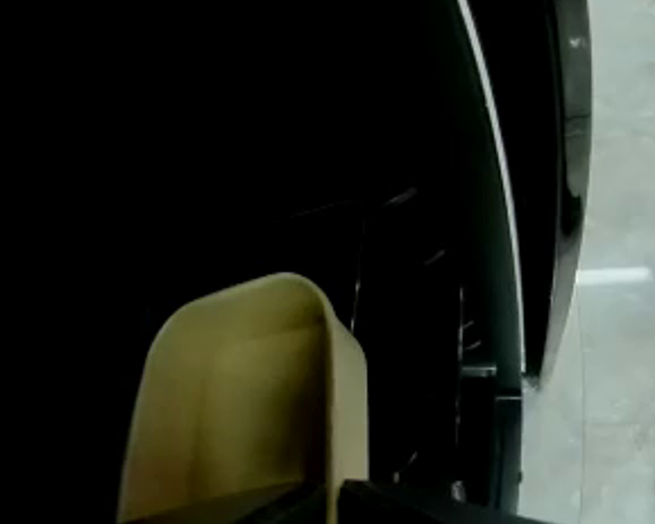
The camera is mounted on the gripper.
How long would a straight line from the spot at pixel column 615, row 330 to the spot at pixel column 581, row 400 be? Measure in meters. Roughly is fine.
0.18 meters
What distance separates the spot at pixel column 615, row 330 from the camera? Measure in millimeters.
628 millimeters
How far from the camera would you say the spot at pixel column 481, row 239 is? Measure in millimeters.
231 millimeters
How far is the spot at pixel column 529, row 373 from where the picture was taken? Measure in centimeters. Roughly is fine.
55 centimeters
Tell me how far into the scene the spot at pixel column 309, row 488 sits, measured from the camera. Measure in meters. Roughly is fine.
0.09 meters
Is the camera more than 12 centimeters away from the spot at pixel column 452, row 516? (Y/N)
N
